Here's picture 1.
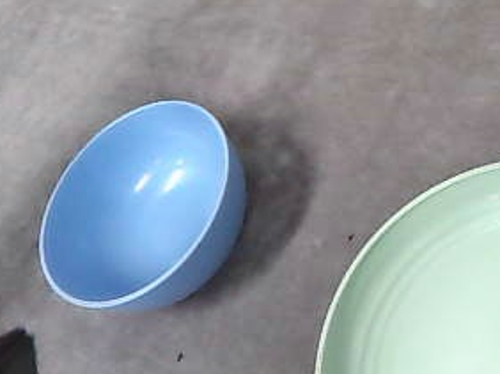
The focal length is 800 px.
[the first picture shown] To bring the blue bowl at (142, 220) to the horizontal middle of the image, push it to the right.
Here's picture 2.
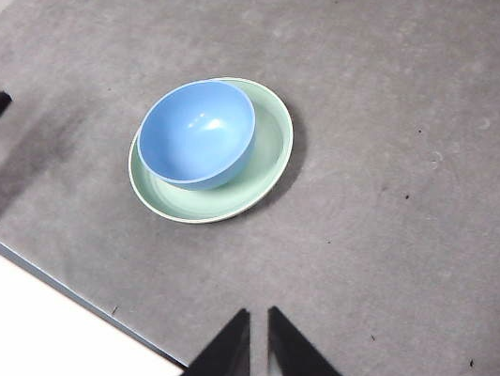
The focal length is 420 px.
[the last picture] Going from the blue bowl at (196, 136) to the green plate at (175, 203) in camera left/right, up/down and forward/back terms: 22 mm left, 82 mm down and 18 mm back.
